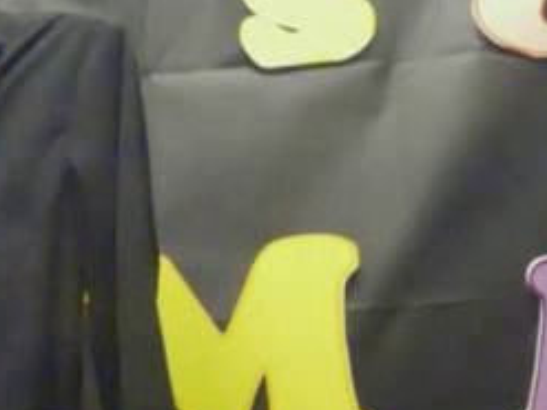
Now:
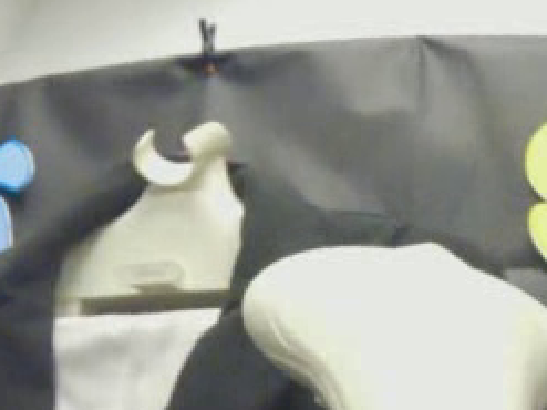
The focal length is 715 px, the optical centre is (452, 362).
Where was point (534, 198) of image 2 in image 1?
[246, 13]
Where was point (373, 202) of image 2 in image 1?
[111, 30]
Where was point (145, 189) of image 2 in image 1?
out of view
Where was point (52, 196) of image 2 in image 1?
out of view
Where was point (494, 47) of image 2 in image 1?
out of view
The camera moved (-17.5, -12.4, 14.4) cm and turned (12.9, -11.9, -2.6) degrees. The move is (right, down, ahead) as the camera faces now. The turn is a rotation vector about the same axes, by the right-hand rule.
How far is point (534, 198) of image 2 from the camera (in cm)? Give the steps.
In image 1: (246, 13)
Lens distortion: too large to triangulate
Depth by eye ≈ 84.3 cm
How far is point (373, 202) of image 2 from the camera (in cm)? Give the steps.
In image 1: (111, 30)
Lens distortion: too large to triangulate
Depth by eye ≈ 85.6 cm
